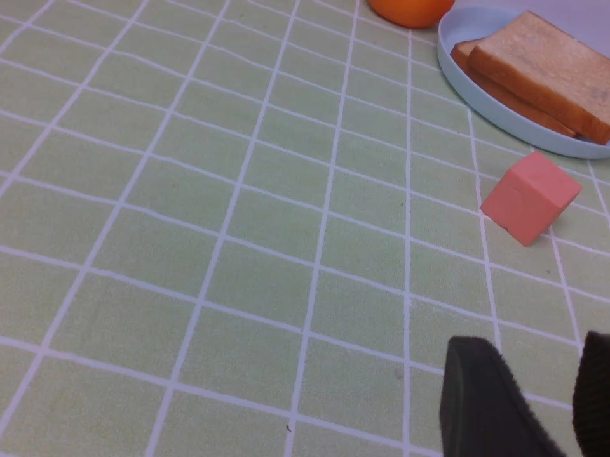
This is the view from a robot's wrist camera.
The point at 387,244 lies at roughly 29.5 cm from the camera.
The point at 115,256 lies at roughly 24.0 cm from the camera.
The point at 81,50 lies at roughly 32.7 cm from the camera.
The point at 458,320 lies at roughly 27.3 cm from the camera.
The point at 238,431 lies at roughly 20.5 cm from the camera.
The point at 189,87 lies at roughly 33.4 cm from the camera.
